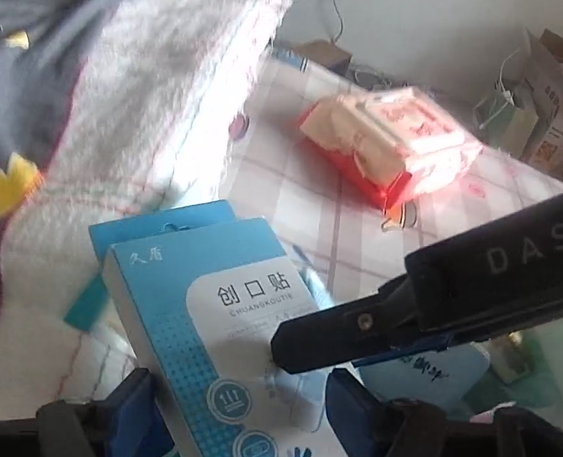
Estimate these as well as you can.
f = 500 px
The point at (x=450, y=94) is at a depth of 78 in.
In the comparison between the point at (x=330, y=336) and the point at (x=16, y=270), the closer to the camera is the point at (x=330, y=336).
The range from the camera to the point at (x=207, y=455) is 5 in.
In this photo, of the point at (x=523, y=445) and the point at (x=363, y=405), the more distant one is the point at (x=363, y=405).
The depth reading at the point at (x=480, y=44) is 71 in.
